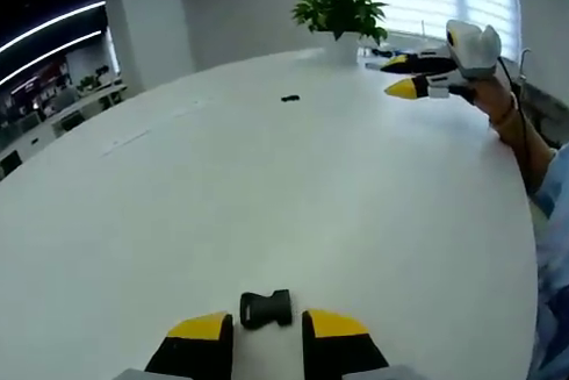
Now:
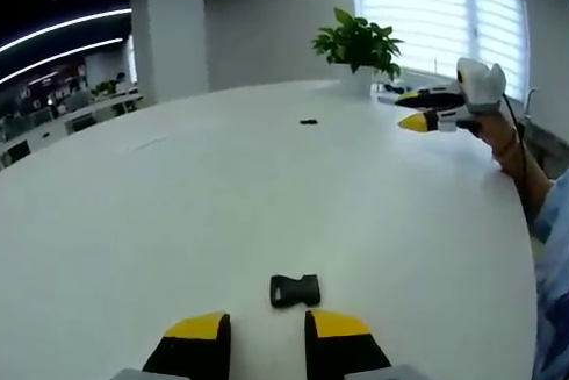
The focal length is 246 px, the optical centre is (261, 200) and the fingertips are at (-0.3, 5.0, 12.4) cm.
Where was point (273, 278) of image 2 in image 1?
[243, 295]
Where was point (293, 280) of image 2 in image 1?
[263, 297]
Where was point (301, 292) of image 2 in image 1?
[272, 309]
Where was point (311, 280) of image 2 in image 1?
[283, 295]
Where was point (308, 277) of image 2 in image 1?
[279, 292]
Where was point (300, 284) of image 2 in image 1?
[271, 300]
